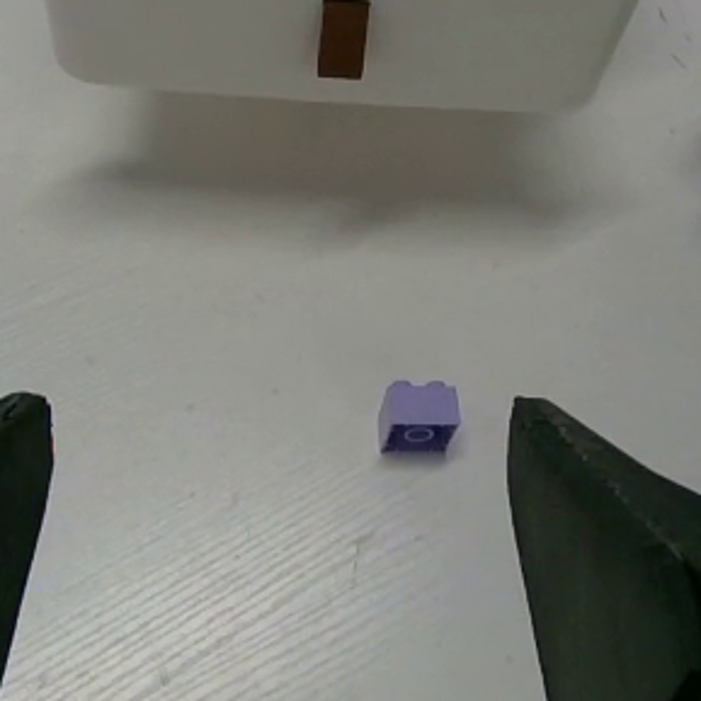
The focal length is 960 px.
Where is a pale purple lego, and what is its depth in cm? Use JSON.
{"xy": [420, 415], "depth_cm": 42.4}
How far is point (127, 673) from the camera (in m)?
0.38
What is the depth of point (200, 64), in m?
0.44
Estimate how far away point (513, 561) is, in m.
0.42
